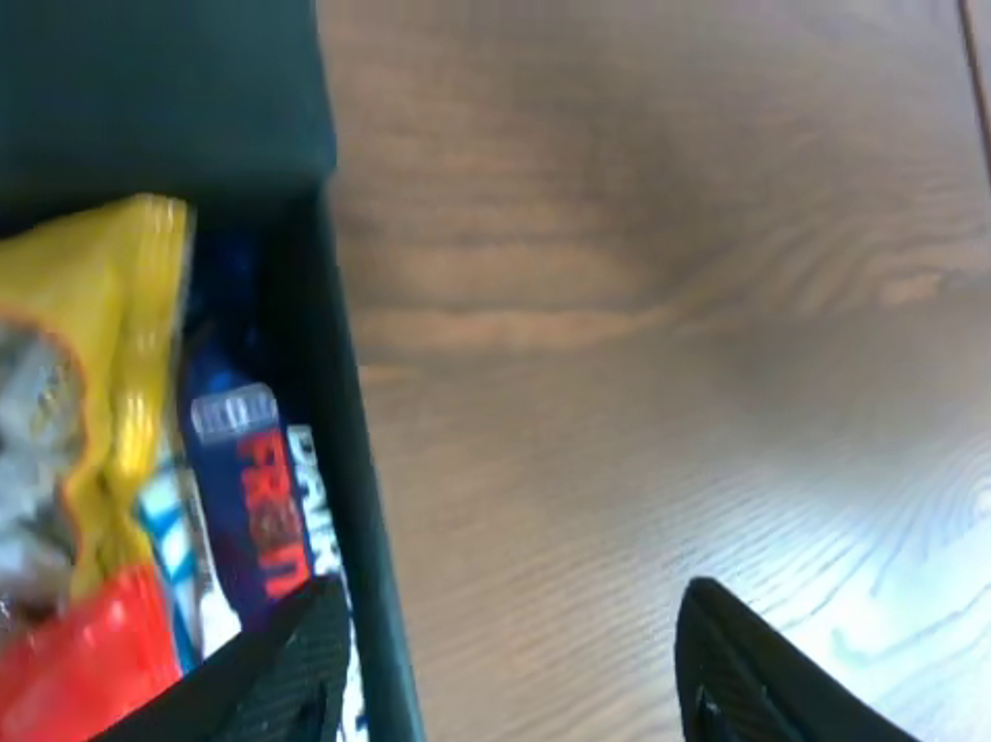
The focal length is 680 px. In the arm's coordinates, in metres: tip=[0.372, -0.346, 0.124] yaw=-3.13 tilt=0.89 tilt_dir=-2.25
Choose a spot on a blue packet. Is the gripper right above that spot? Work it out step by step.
Blue packet: pixel (254, 518)
Going straight down, the gripper lands at: (227, 551)
Offset right in the picture ≈ -0.015 m (measured in the arm's xy plane; from this camera angle, the point appears right of the landing spot)
Offset up in the picture ≈ 0.011 m
Picture right, in the arm's axes = (cos(yaw), sin(yaw)) = (cos(-3.13), sin(-3.13)) = (-1.000, -0.012)
Picture up, in the arm's axes = (-sin(yaw), cos(yaw)) = (0.012, -1.000)
Move = offset right × picture right + offset up × picture up = -0.015 × (-1.000, -0.012) + 0.011 × (0.012, -1.000) = (0.015, -0.011) m
Target = tip + move = (0.372, -0.346) + (0.015, -0.011) = (0.387, -0.357) m
Distance to move = √(0.015² + (-0.011)²) = 0.019 m
Lined up (within 0.02 m)? 0.019 < 0.02, so yes
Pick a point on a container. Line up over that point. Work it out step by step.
Container: pixel (341, 416)
Going straight down, the gripper lands at: (227, 551)
Offset right in the picture ≈ 0.002 m
Offset up in the picture ≈ 0.034 m
Picture right, in the arm's axes = (cos(yaw), sin(yaw)) = (cos(-3.13), sin(-3.13)) = (-1.000, -0.012)
Picture up, in the arm's axes = (-sin(yaw), cos(yaw)) = (0.012, -1.000)
Move = offset right × picture right + offset up × picture up = 0.002 × (-1.000, -0.012) + 0.034 × (0.012, -1.000) = (-0.002, -0.034) m
Target = tip + move = (0.372, -0.346) + (-0.002, -0.034) = (0.370, -0.380) m
Distance to move = √((-0.002)² + (-0.034)²) = 0.034 m
Lined up to begin with (within 0.02 m)? 0.034 ≥ 0.02, so no
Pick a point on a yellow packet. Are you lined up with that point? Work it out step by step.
Yellow packet: pixel (86, 331)
Going straight down, the gripper lands at: (227, 551)
Offset right in the picture ≈ -0.048 m
Offset up in the picture ≈ 0.046 m
Picture right, in the arm's axes = (cos(yaw), sin(yaw)) = (cos(-3.13), sin(-3.13)) = (-1.000, -0.012)
Picture up, in the arm's axes = (-sin(yaw), cos(yaw)) = (0.012, -1.000)
Move = offset right × picture right + offset up × picture up = -0.048 × (-1.000, -0.012) + 0.046 × (0.012, -1.000) = (0.049, -0.045) m
Target = tip + move = (0.372, -0.346) + (0.049, -0.045) = (0.421, -0.391) m
Distance to move = √(0.049² + (-0.045)²) = 0.067 m
Lined up (within 0.02 m)? 0.067 ≥ 0.02, so no
